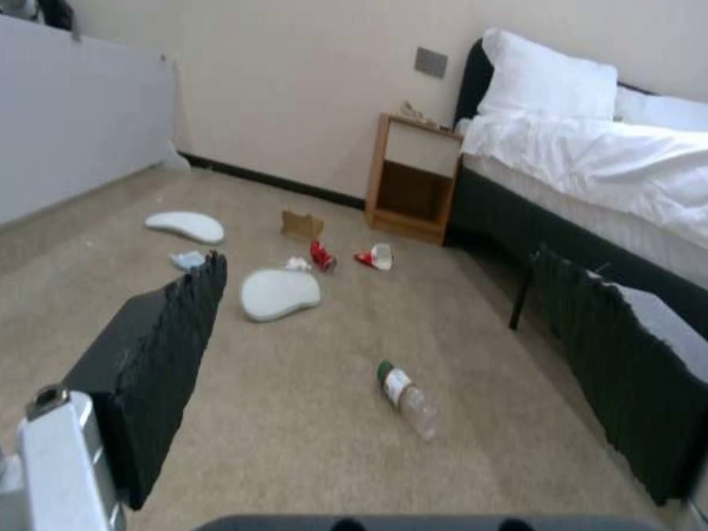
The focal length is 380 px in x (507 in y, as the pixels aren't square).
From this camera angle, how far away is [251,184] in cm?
219.7

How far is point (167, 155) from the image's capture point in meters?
2.068

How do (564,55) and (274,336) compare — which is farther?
(564,55)

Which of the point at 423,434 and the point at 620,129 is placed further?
the point at 620,129

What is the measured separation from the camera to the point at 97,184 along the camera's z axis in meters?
1.457

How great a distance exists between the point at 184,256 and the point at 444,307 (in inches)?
35.26

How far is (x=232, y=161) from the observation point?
2.223 meters

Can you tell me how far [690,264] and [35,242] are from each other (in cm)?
160.0

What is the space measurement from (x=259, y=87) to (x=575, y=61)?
5.733ft

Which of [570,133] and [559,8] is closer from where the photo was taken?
[570,133]

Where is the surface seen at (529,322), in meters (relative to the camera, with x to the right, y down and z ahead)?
(0.666, 0.164, 1.438)

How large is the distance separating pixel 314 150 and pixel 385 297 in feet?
3.709

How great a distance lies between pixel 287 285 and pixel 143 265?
16.87 inches

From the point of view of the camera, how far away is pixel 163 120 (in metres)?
2.016

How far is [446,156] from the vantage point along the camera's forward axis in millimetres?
1975

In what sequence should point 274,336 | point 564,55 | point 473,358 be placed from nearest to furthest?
point 274,336 → point 473,358 → point 564,55

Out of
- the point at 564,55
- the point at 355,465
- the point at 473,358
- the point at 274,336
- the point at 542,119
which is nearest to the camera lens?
the point at 355,465

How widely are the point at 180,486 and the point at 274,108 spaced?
186.2 cm

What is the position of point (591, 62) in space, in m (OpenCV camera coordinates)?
(1.315, -0.844, 2.100)

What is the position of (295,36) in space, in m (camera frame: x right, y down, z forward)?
(-0.321, -0.950, 2.093)

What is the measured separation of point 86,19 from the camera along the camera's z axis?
1.990 metres

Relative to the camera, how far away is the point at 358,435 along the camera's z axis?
75.0 centimetres

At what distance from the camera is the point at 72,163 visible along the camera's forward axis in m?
1.293
